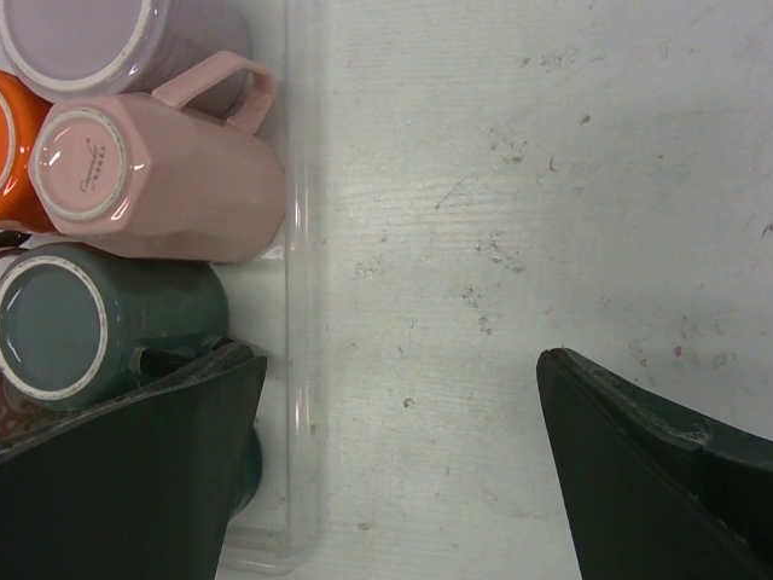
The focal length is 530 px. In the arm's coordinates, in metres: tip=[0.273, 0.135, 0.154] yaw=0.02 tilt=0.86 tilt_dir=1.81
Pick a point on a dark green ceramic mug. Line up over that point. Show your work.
Dark green ceramic mug: at (99, 317)
Going straight down, the gripper lands at: (465, 310)
Gap right in the image ≈ -0.163 m
Gap up in the image ≈ 0.001 m
Image right, in the arm's axes = (cos(yaw), sin(yaw)) = (cos(0.02), sin(0.02)) = (1.000, 0.020)
Image up, in the arm's axes = (-sin(yaw), cos(yaw)) = (-0.020, 1.000)
Move = gap right × image right + gap up × image up = -0.163 × (1.000, 0.020) + 0.001 × (-0.020, 1.000) = (-0.163, -0.002) m
New position = tip + move = (0.273, 0.135) + (-0.163, -0.002) = (0.110, 0.133) m
Distance to move = √((-0.163)² + (-0.002)²) = 0.163 m
Already lined up (within 0.02 m)? 0.163 ≥ 0.02, so no
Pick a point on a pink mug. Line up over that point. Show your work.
Pink mug: at (160, 178)
Going straight down, the gripper lands at: (465, 310)
Gap right in the image ≈ -0.116 m
Gap up in the image ≈ 0.062 m
Image right, in the arm's axes = (cos(yaw), sin(yaw)) = (cos(0.02), sin(0.02)) = (1.000, 0.020)
Image up, in the arm's axes = (-sin(yaw), cos(yaw)) = (-0.020, 1.000)
Move = gap right × image right + gap up × image up = -0.116 × (1.000, 0.020) + 0.062 × (-0.020, 1.000) = (-0.117, 0.060) m
New position = tip + move = (0.273, 0.135) + (-0.117, 0.060) = (0.156, 0.195) m
Distance to move = √((-0.117)² + 0.060²) = 0.131 m
Already lined up (within 0.02 m)? 0.131 ≥ 0.02, so no
